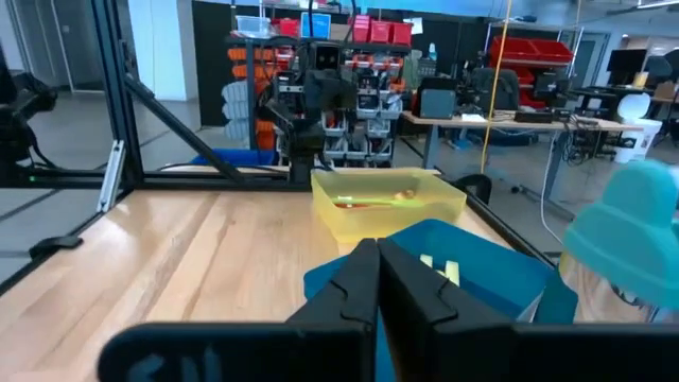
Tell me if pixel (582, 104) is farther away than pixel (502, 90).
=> Yep
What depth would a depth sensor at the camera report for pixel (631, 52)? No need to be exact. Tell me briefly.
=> 13 ft or so.
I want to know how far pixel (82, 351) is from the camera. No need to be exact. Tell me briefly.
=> 1 ft from the camera.
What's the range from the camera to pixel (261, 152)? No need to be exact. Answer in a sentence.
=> It's 8 ft away.
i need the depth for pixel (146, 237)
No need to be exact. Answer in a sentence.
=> The camera is 2 ft from pixel (146, 237).
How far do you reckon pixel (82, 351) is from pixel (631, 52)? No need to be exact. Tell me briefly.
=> Just about 18 ft.
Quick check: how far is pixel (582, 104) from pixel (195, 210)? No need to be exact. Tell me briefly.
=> Best guess: 14 ft.
